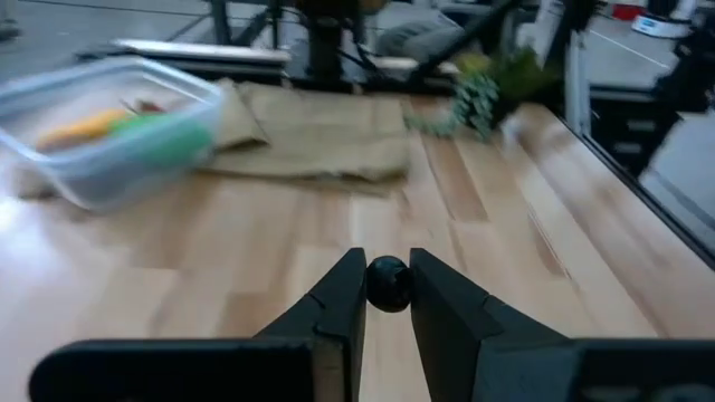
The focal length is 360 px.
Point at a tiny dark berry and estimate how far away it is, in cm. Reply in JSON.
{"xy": [388, 284], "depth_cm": 9.7}
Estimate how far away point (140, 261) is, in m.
0.272
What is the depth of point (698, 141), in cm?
261.3
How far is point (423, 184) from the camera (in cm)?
37.9
